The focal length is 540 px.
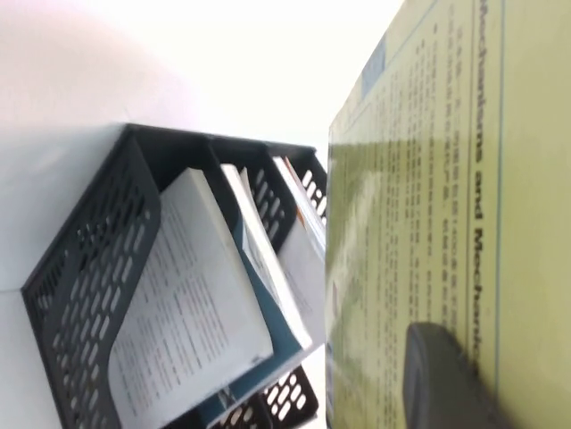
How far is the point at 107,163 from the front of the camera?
0.46 meters

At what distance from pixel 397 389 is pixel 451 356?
52mm

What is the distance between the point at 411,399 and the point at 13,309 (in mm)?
560

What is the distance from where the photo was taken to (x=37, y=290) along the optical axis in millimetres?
551

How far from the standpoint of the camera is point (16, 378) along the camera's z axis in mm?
535

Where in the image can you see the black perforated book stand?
(88, 268)

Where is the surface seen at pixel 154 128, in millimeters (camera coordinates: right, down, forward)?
(-106, -78, 450)

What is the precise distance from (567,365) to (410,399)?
1.39 inches

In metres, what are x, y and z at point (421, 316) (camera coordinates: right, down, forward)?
(0.032, 0.022, 0.126)

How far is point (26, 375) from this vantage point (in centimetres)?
54.2

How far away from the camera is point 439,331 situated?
10.3cm

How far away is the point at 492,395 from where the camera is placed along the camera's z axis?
93 millimetres

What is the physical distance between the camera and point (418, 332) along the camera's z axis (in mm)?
103

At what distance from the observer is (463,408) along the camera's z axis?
0.08m

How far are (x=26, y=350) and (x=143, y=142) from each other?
266 millimetres
